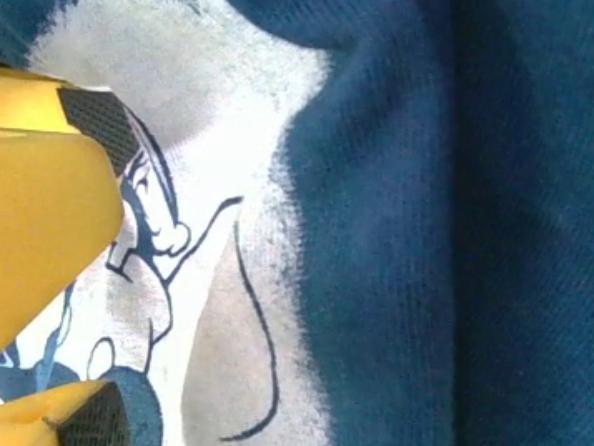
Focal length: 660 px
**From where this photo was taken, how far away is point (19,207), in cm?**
The camera is 8.5cm from point (19,207).

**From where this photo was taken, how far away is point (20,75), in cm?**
The camera is 14.1cm from point (20,75).

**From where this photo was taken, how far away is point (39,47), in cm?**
The camera is 13.1cm from point (39,47).

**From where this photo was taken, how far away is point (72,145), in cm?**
The camera is 9.4cm from point (72,145).

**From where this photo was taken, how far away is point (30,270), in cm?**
The camera is 8.8cm from point (30,270).

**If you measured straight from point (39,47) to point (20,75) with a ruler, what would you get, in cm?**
My estimate is 1.3cm.

